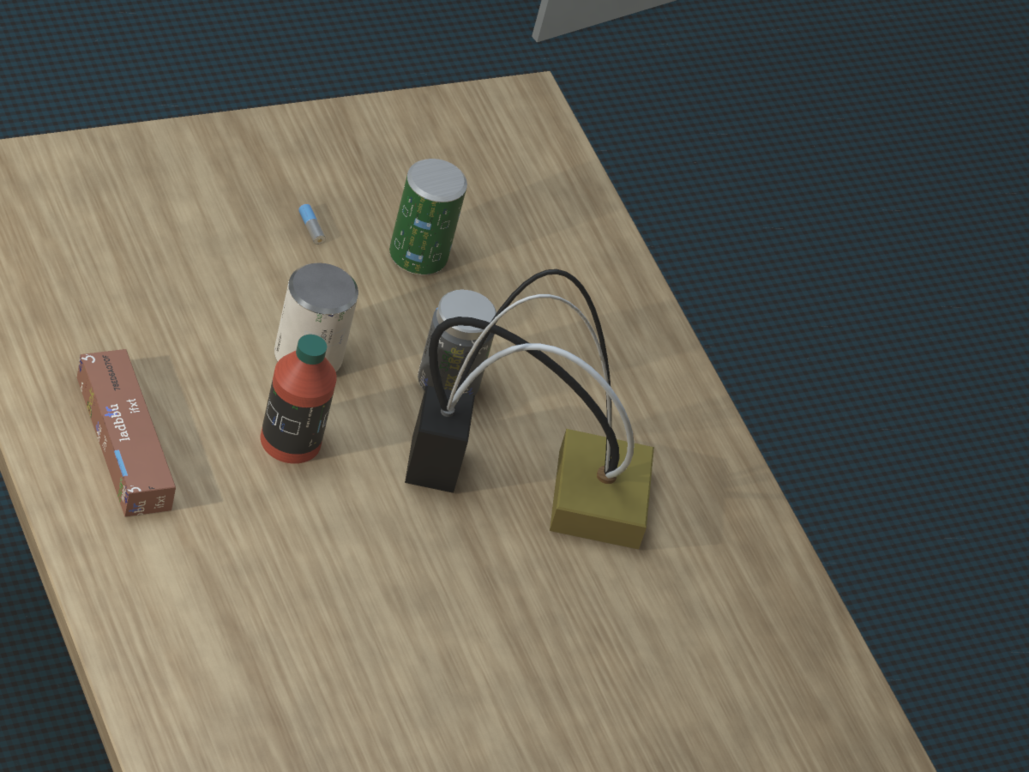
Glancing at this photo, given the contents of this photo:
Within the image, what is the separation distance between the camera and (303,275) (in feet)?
11.699

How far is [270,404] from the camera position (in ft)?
11.477

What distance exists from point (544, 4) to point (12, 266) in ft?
5.158

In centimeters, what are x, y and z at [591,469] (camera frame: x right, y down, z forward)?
(8.0, 8.7, 355.8)

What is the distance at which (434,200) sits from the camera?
3.670m

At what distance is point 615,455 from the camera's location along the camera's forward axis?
353.1 cm

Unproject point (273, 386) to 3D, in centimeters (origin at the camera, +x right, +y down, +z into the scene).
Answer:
(-24.5, 0.0, 348.0)

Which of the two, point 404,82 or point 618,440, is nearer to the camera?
point 618,440

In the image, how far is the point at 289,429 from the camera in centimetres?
349.7

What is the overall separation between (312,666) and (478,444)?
36.3 cm

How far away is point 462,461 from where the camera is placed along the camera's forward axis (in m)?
3.512

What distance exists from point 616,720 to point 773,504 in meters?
0.362

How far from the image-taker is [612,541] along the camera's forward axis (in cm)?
354.2

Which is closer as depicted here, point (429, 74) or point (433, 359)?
point (433, 359)

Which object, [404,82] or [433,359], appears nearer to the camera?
[433,359]

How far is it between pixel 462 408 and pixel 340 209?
387 millimetres

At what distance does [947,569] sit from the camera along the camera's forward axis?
4533 millimetres
